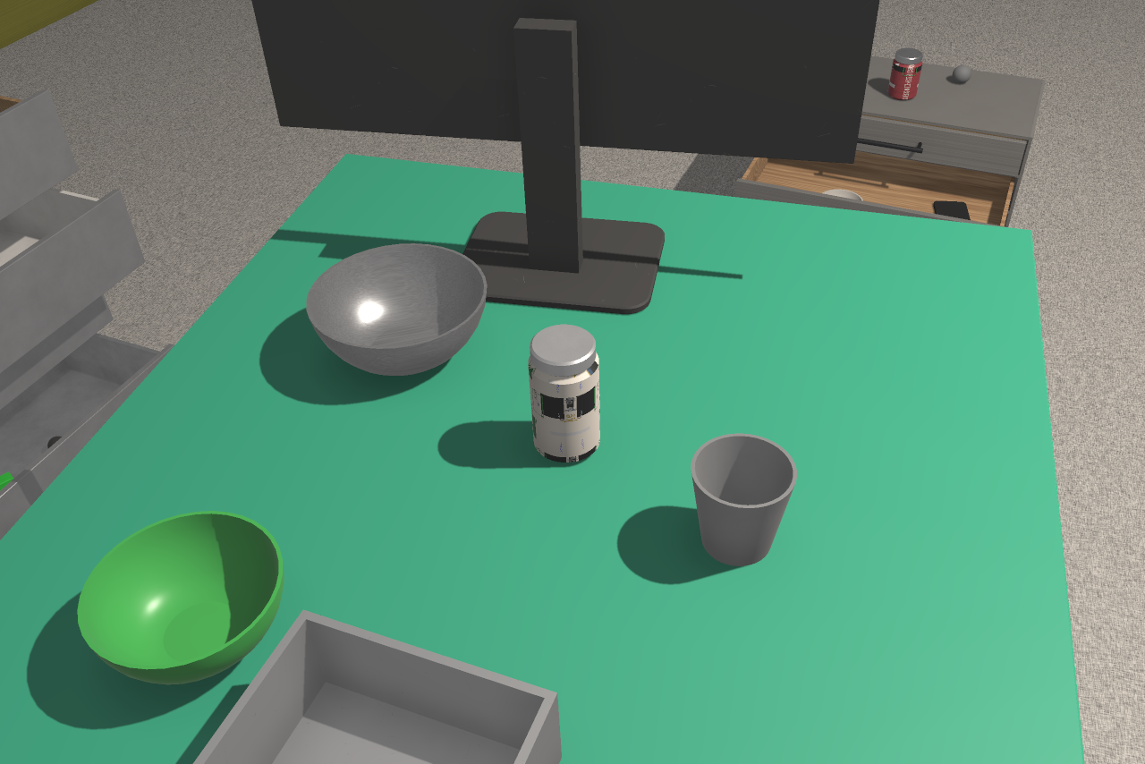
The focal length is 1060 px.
### Give me the depth of the monitor at [573, 99].
102.0 centimeters

### I'm wondering how far the bowl at [398, 307] is from the monitor at [573, 99].
28.0 centimeters

### Estimate the camera's range to the bowl at [398, 307].
110.5 centimeters

### whats closer to the camera pixel [632, 142] or the jar at [564, 393]
the jar at [564, 393]

### Which is nearest the camera out of the cup at [745, 483] and pixel [87, 365]?
the cup at [745, 483]

### Please verify whether the lens is less than 50 centimeters from pixel [394, 343]. (Y/N)
N

